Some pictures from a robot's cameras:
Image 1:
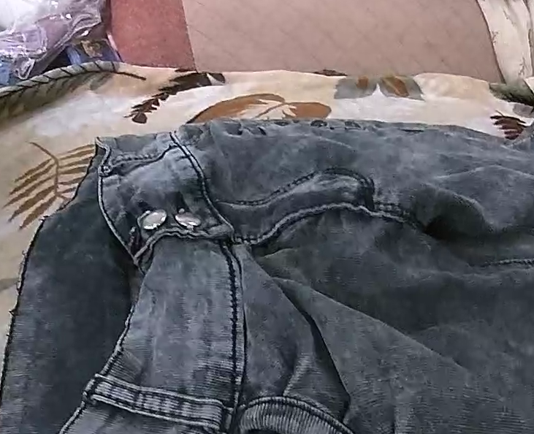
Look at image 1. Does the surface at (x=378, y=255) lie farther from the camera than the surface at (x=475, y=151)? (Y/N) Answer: N
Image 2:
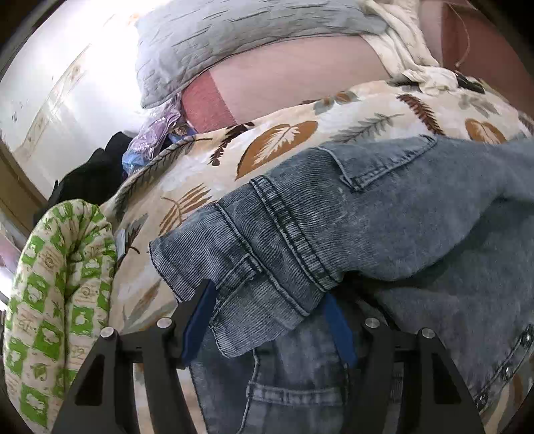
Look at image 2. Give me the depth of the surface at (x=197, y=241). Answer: 0.127 meters
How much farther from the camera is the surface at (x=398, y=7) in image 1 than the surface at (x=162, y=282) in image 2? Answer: 0.330 meters
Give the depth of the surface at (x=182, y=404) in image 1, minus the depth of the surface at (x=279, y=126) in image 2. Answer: -0.200 meters
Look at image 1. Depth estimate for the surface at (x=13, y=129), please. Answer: 0.427 meters
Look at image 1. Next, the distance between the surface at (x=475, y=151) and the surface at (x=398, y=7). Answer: 0.261 meters
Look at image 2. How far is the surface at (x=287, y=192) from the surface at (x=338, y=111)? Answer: 0.322 meters
